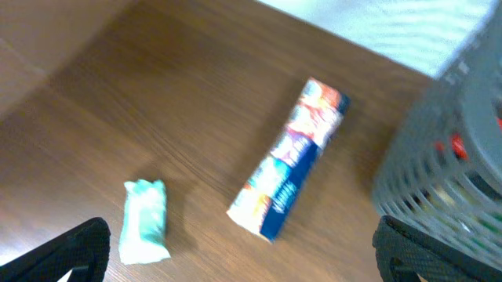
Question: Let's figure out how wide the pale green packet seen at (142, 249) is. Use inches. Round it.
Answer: 2

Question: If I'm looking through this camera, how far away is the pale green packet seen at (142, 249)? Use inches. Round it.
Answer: 13

